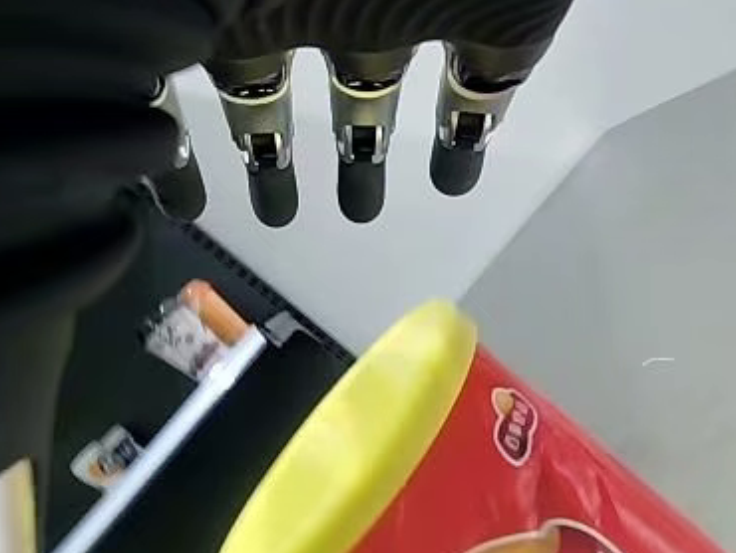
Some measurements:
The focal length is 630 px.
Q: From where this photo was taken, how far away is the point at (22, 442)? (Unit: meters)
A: about 0.065 meters
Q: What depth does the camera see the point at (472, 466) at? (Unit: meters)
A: about 0.120 meters
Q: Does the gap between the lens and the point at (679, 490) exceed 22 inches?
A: no
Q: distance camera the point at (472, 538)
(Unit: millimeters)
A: about 119 millimeters
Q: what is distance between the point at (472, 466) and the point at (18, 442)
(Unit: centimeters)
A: about 8.1 centimeters
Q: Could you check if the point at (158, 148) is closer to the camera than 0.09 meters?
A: yes
